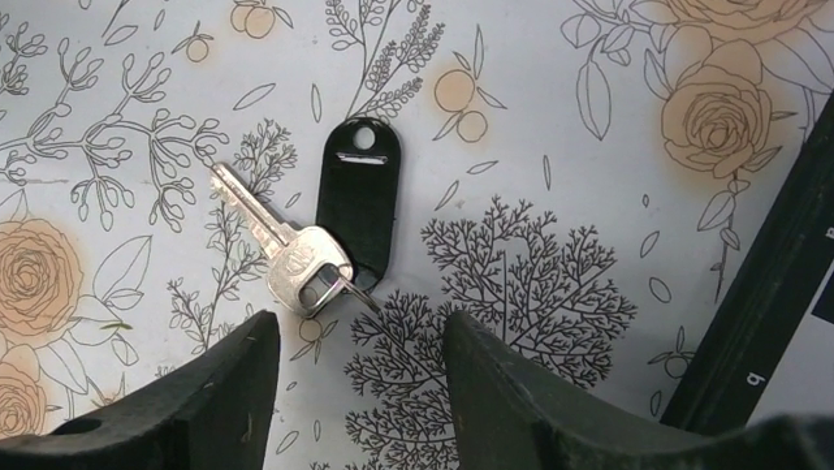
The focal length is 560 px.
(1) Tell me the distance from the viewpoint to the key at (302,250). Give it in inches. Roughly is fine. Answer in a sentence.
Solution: Seen from the camera, the key at (302,250) lies at a depth of 6 inches.
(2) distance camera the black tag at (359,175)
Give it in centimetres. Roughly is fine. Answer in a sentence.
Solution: The black tag at (359,175) lies at roughly 16 centimetres from the camera.
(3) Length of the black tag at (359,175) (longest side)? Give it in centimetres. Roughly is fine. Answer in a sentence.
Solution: Tip to tip, the black tag at (359,175) measures about 4 centimetres.
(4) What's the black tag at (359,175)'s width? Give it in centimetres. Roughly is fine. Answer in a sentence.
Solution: The black tag at (359,175) is approximately 2 centimetres in width.
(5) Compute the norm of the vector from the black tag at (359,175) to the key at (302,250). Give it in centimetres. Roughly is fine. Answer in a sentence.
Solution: The 3D distance between the black tag at (359,175) and the key at (302,250) comes to 3 centimetres.
